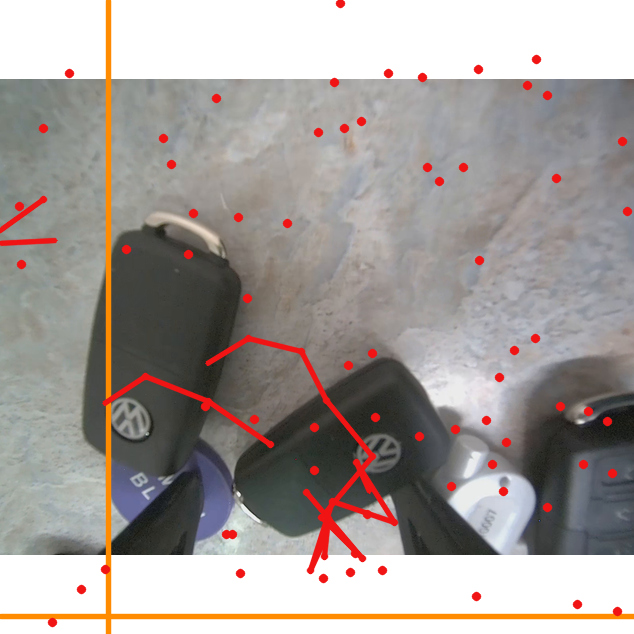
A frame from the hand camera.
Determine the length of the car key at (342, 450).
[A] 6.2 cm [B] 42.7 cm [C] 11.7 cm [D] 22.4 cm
[A] 6.2 cm

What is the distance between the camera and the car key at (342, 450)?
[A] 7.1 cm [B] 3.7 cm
[A] 7.1 cm

